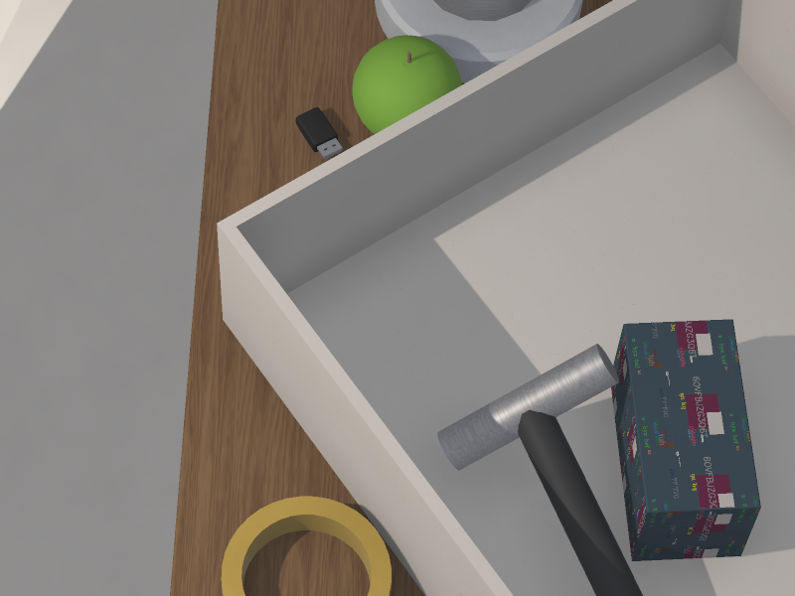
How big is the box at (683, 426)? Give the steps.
Physical size ≈ 14.1 cm
Opposite edges: (671, 322), (699, 557)
Apparent size = √((699 - 671)² + (557 - 322)²) = 237 px
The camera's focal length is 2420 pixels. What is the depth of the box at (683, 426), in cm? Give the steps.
Distance from the camera = focal length · physical size / apparent size = 2420 · 14.1 / 237 = 144.0 cm
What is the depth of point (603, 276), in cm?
154.2
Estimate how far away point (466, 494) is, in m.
1.467
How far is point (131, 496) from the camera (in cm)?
224.2
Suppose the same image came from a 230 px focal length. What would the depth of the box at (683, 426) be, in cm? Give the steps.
Distance from the camera = focal length · physical size / apparent size = 230 · 14.1 / 237 = 13.7 cm
